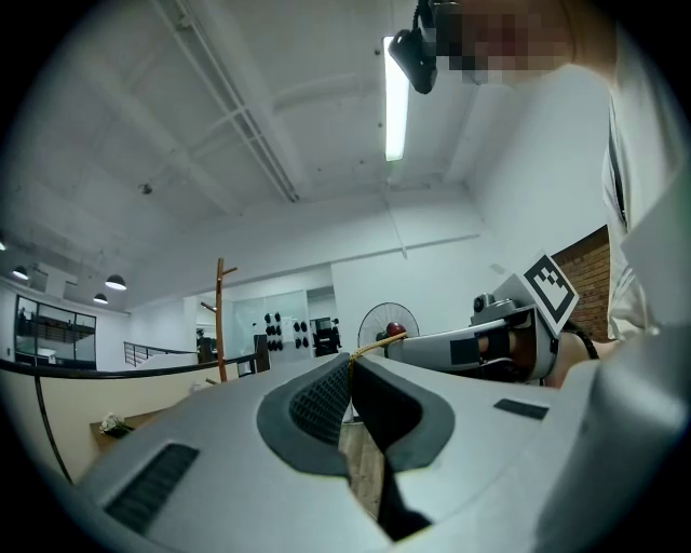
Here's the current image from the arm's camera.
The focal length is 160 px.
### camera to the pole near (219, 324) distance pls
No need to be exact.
The pole near (219, 324) sits 2 feet from the camera.

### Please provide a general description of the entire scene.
The photograph shows a high-ceilinged indoor space with white walls, viewed through a wide-angle lens from a gripper with dark padded jaws. A second device bearing a black-and-white square marker is on the right, near a person whose face is obscured by pixelation. A wooden stand, a round fan and several dark objects arranged in rows are visible in the background.

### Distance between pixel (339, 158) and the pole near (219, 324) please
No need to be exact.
The pole near (219, 324) lies at a distance from pixel (339, 158) of about 8 feet.

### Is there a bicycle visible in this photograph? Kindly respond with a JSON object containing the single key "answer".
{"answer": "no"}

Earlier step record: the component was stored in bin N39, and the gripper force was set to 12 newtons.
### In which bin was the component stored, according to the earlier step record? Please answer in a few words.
Bin N39

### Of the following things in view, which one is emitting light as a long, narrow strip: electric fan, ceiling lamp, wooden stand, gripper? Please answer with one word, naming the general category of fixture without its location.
Lamp

